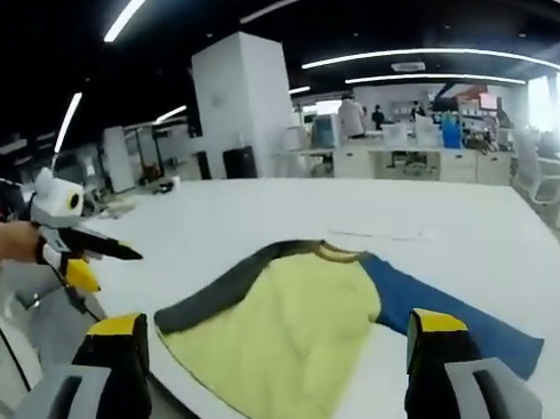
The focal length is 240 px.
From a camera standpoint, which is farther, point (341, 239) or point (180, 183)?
point (180, 183)

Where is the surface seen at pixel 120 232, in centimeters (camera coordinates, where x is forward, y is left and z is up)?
(97.1, 75.8, -10.8)

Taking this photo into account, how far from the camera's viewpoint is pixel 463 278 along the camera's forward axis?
1.228 feet

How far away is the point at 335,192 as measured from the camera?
3.430 feet

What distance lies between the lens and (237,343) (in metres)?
0.346

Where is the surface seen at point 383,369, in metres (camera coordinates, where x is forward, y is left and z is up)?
(0.254, -0.141, -0.217)

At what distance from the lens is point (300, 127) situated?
2833 mm

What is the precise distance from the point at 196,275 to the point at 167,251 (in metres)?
0.219

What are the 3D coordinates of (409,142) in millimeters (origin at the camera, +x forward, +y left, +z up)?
(2236, -1375, 715)

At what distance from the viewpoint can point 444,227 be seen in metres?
0.582

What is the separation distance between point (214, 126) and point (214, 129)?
53mm

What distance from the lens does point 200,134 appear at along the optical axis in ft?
11.787

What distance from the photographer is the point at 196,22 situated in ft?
7.897

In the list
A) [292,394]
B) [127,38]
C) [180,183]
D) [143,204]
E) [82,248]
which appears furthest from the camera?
[127,38]

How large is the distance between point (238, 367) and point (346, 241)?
0.430 meters

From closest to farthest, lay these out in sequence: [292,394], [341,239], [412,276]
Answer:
[292,394] → [412,276] → [341,239]

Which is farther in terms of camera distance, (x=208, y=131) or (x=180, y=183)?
(x=208, y=131)

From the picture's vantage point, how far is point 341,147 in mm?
2508

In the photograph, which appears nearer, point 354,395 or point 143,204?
point 354,395

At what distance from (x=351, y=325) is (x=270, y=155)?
310.7cm

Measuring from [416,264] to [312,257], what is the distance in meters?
0.247

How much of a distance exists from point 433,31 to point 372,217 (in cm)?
479.2

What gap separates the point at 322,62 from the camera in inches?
185.13
